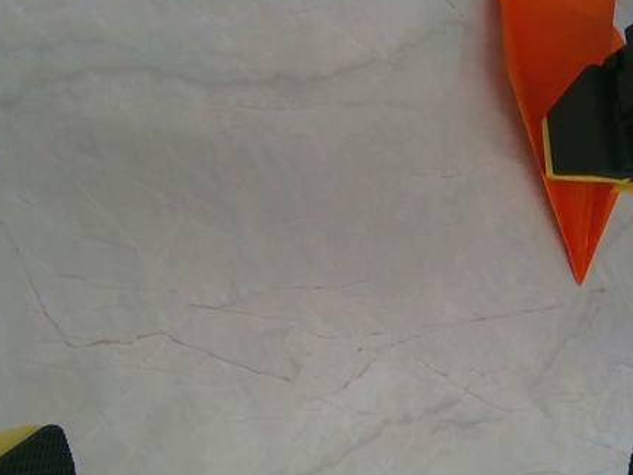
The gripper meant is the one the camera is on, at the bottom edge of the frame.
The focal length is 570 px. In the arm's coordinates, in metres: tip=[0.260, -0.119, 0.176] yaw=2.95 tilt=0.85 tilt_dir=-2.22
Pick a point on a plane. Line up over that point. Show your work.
Plane: pixel (557, 47)
Where the gripper would land: (168, 427)
Gap right in the picture ~ 0.210 m
Gap up in the picture ~ 0.221 m
Picture right, in the arm's axes = (cos(yaw), sin(yaw)) = (cos(2.95), sin(2.95)) = (-0.982, 0.190)
Picture up, in the arm's axes = (-sin(yaw), cos(yaw)) = (-0.190, -0.982)
Move = gap right * picture right + gap up * picture up = 0.210 * (-0.982, 0.190) + 0.221 * (-0.190, -0.982) = (-0.248, -0.177) m
Target = tip + move = (0.260, -0.119) + (-0.248, -0.177) = (0.012, -0.296) m
Length of the move = sqrt((-0.248)**2 + (-0.177)**2) = 0.305 m
Already lined up (within 0.02 m)? 0.305 >= 0.02, so no
